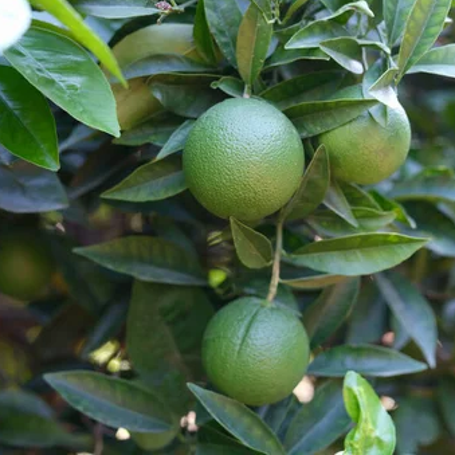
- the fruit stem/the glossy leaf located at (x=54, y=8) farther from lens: The fruit stem
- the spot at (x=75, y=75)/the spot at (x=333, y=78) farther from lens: The spot at (x=333, y=78)
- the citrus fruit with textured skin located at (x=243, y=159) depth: 0.61m
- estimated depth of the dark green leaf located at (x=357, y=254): 0.67m
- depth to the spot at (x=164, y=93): 0.67m
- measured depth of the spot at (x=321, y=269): 0.68m
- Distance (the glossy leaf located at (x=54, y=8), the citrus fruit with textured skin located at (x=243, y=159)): 0.14m
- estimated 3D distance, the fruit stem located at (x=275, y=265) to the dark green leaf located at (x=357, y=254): 0.05m
